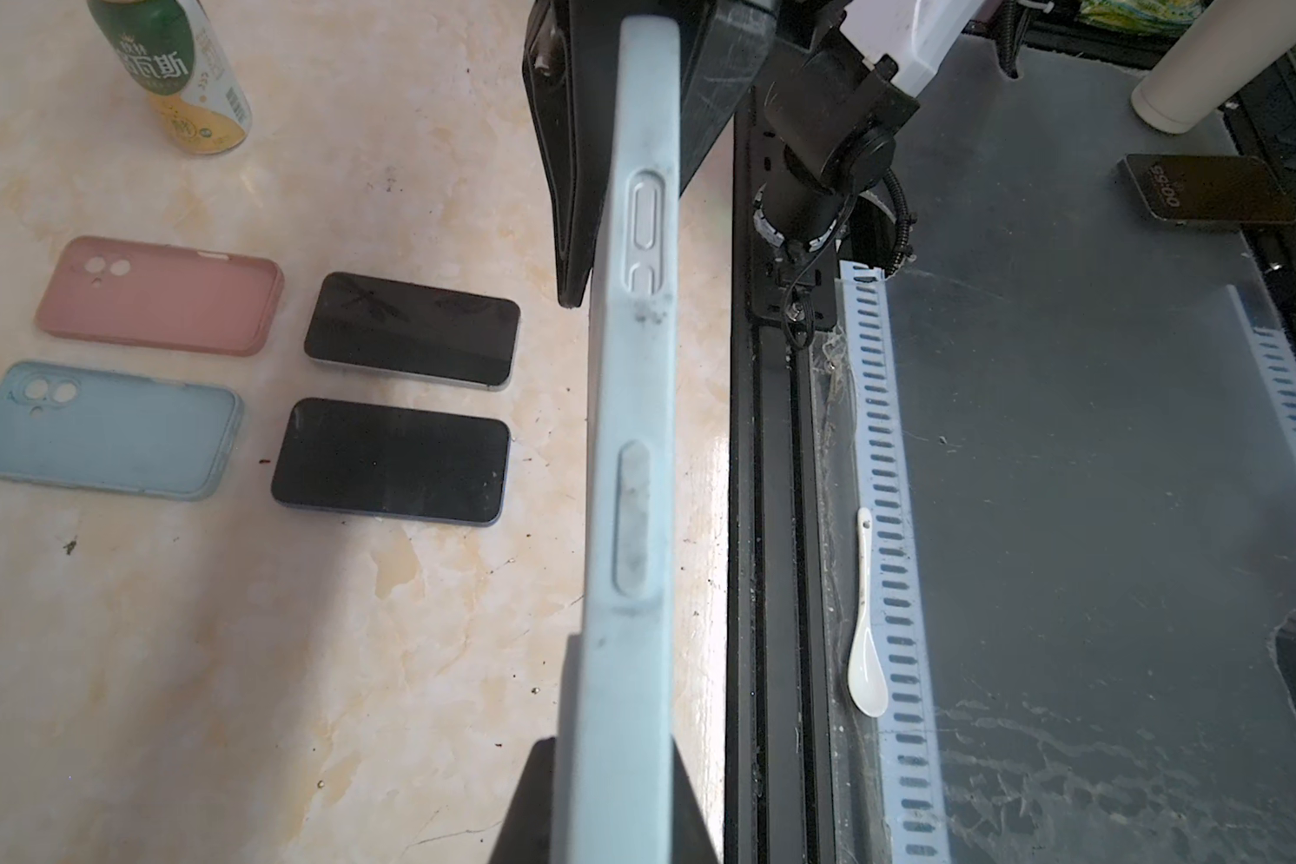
longest dimension the bare black phone at column 386, row 324
Give it in centimeters. No need to be exact.
=> 15 cm
Measure the width of the bare black phone at column 386, row 324 from the image. Give it in centimeters. No need to be exact.
=> 7 cm
Tell me how far into the scene the bare black phone at column 386, row 324 sits, measured from the camera. Give it in centimeters. No need to be exact.
=> 43 cm
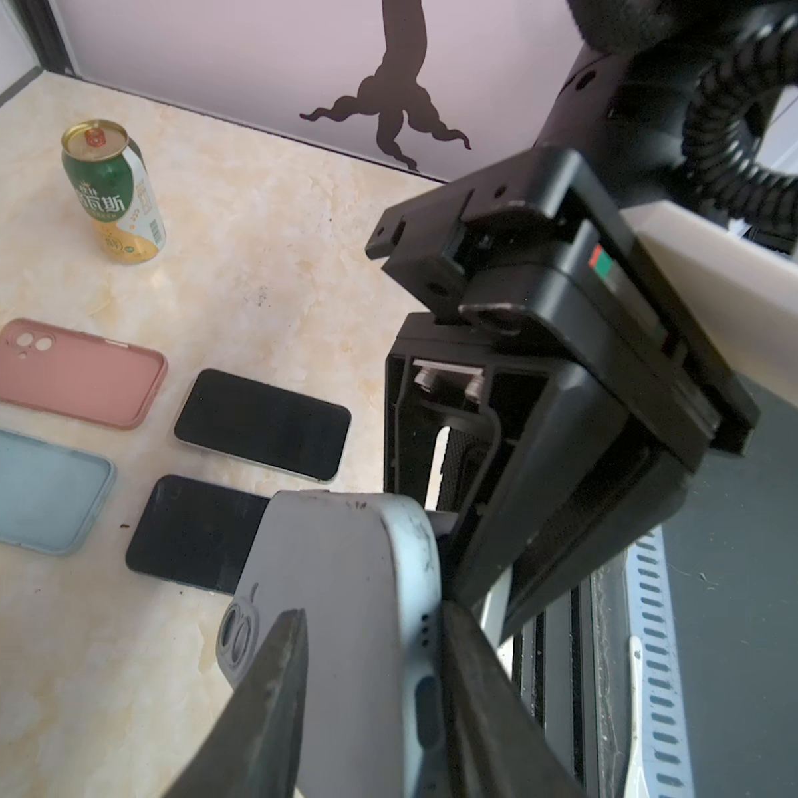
Measure the width of the can from the image. Give it in centimeters. No need to be exact.
=> 6 cm
Tell me how far into the scene the can sits, measured from the camera. Give it in centimeters. No need to be exact.
=> 39 cm
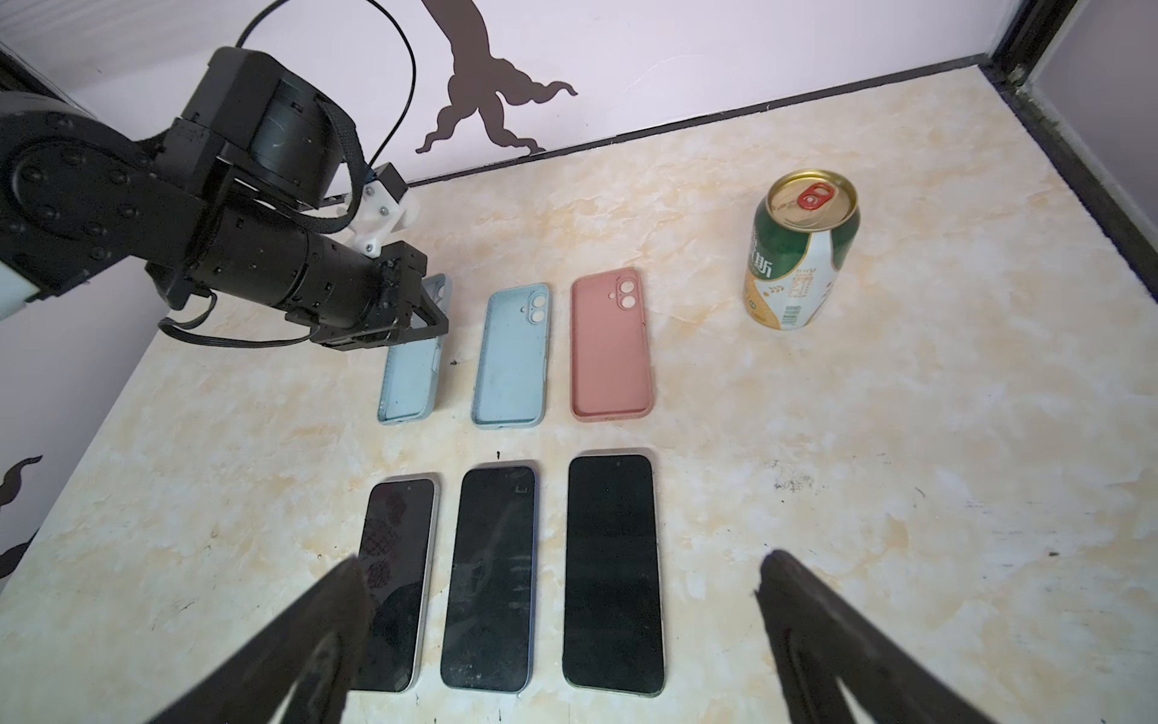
Measure the width of the phone case at column 608, row 325 from the image. Give it in centimeters. No need to be exact.
=> 7 cm
Tell me how far into the scene the light blue case at column 508, row 403 sits, measured from the camera. Give it in centimeters. No need to be exact.
=> 40 cm
